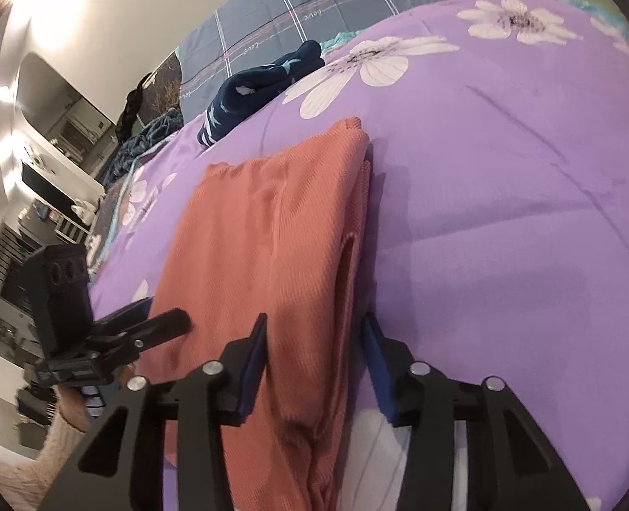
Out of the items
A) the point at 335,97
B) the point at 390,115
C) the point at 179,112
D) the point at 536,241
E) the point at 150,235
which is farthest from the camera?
the point at 179,112

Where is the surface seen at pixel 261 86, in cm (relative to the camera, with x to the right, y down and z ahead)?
(-8.6, -27.4, 35.6)

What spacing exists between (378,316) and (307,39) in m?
0.894

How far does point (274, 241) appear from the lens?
15.7 centimetres

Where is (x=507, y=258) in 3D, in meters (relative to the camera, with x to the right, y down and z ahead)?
(0.082, 0.002, 0.090)

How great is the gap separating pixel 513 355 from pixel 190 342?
0.185m

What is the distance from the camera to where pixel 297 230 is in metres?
0.136

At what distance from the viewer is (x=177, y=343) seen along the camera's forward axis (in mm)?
165

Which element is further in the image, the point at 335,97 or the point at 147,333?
the point at 335,97

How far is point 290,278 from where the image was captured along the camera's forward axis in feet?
0.398

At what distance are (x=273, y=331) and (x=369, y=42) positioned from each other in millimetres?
473

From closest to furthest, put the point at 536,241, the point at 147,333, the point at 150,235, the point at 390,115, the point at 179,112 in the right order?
1. the point at 536,241
2. the point at 147,333
3. the point at 390,115
4. the point at 150,235
5. the point at 179,112

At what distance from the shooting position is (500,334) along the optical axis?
0.267 ft

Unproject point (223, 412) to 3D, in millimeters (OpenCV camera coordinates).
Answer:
(-27, 47, 64)

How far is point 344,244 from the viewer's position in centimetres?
12.9

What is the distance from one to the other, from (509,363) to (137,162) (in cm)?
106.2

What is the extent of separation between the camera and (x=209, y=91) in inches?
32.03

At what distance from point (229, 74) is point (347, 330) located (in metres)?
1.020

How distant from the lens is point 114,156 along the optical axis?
244.0cm

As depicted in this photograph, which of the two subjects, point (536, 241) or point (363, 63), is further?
point (363, 63)

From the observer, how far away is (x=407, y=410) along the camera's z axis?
65 millimetres

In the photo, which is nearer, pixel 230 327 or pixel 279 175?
pixel 230 327

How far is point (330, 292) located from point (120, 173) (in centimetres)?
135.4
